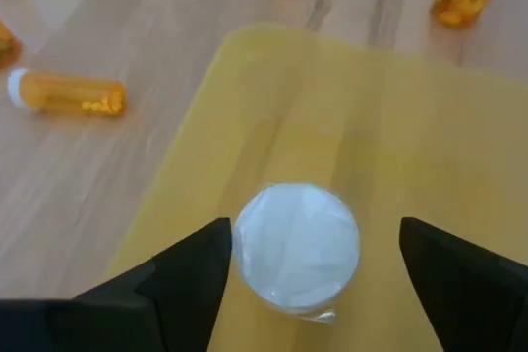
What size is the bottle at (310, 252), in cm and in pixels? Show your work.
Real size ≈ 4.6 cm
Opposite edges: (236, 220), (354, 272)
Size in pixels = sqrt((354 - 236)^2 + (272 - 220)^2) = 129 px
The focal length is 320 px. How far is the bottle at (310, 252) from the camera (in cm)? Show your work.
Distance from the camera = focal length * real size / size in pixels = 320 * 4.6 / 129 = 11.4 cm
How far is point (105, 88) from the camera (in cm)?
20.8
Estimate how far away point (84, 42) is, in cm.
24.0
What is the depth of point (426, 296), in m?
0.091
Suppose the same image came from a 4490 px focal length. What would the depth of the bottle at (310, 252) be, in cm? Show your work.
Distance from the camera = focal length * real size / size in pixels = 4490 * 4.6 / 129 = 160.1 cm
